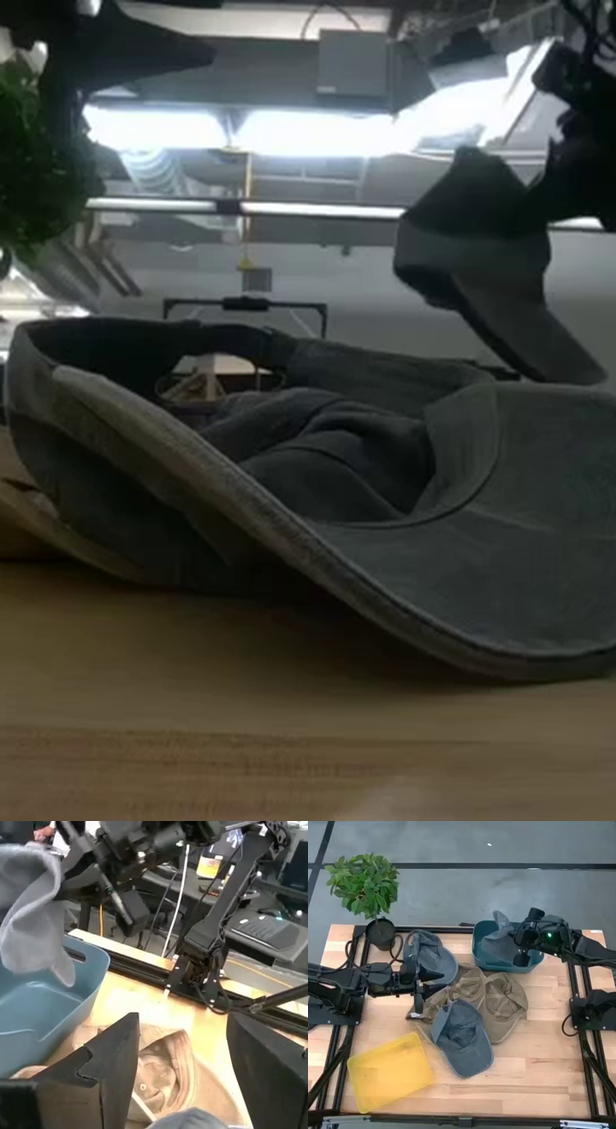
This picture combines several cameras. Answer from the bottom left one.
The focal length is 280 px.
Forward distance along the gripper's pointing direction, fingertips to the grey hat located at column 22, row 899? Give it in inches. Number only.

7.9

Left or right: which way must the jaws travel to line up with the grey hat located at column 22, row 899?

left

